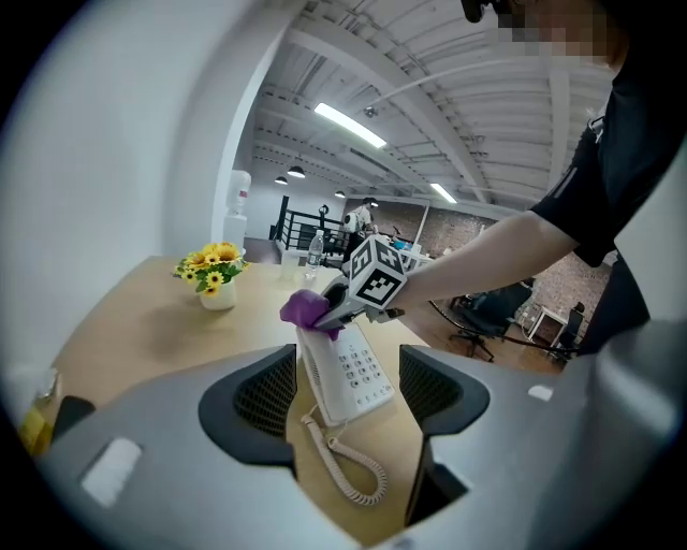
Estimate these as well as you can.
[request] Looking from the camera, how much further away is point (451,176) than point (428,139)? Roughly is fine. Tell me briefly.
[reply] Just about 1.0 m.
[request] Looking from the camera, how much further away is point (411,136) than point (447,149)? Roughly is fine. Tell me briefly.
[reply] Just about 0.4 m.
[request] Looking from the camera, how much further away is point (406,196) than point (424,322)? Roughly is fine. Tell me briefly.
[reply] Just about 3.1 m.
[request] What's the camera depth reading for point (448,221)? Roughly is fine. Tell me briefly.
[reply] Maybe 4.3 m.
